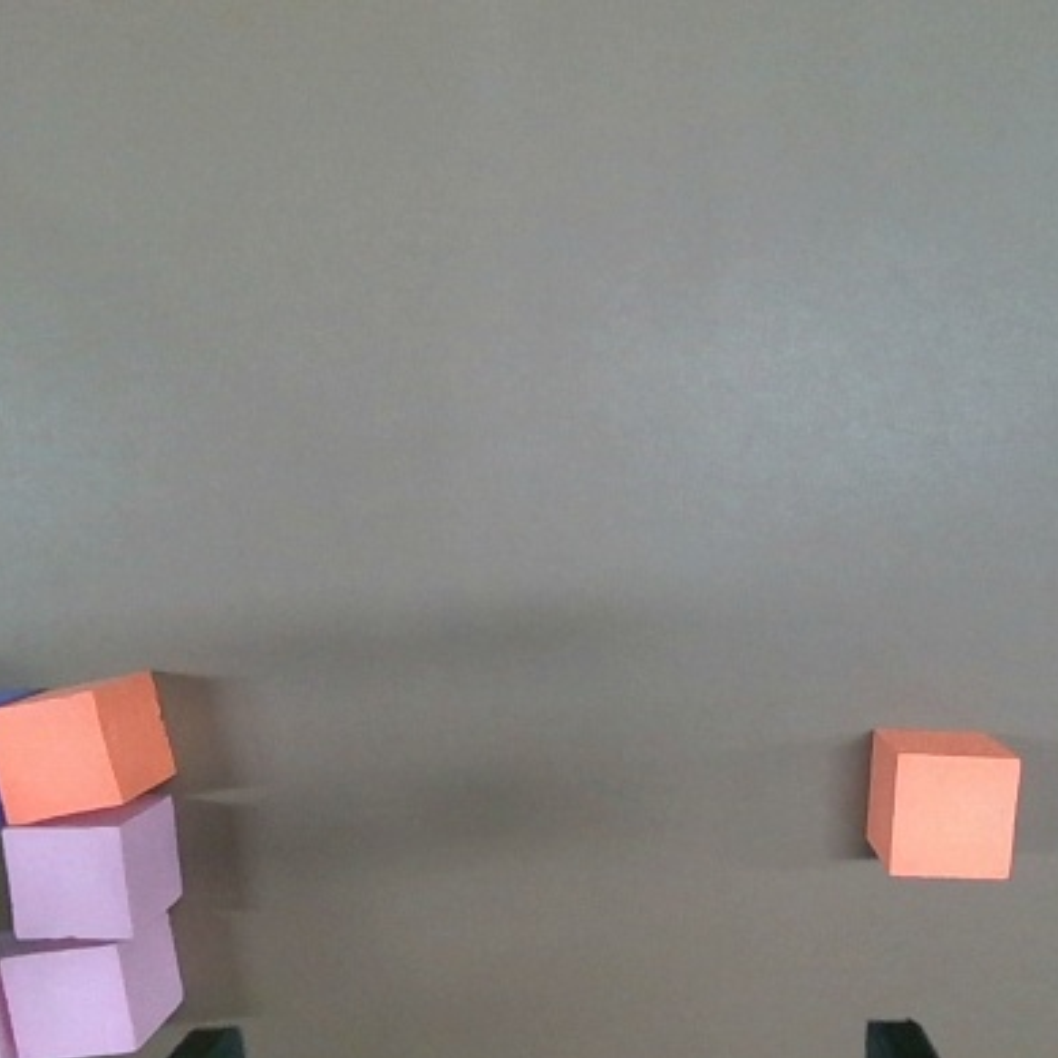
<question>How far back from the lens is the pink block @ <82, 999>? Roughly is fine. Tell me briefly.</question>
<answer>About 54 cm from the camera.</answer>
<question>Is the pink block @ <82, 999> more than 9 cm in width?</question>
<answer>no</answer>
<question>What's the depth of the orange block @ <939, 822> in this frame? Roughly is fine. Answer in a sentence.</question>
<answer>I'd estimate 51 cm.</answer>
